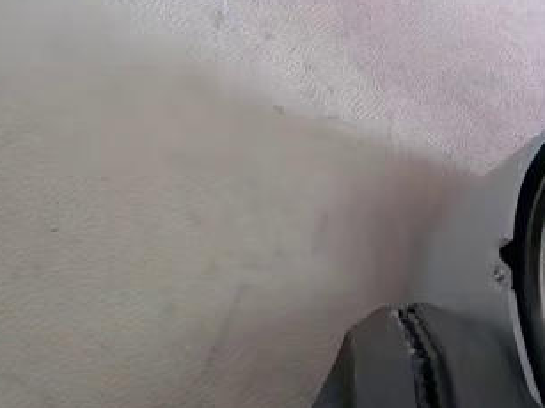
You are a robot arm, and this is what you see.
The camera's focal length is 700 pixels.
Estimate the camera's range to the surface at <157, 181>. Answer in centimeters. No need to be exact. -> approx. 12 cm
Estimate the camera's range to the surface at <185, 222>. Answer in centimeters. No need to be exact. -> approx. 11 cm
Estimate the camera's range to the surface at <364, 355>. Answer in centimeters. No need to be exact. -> approx. 7 cm
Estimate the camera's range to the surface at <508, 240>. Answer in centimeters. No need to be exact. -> approx. 10 cm
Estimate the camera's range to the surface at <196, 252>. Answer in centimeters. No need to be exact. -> approx. 11 cm
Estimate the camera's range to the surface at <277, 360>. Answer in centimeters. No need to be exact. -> approx. 11 cm
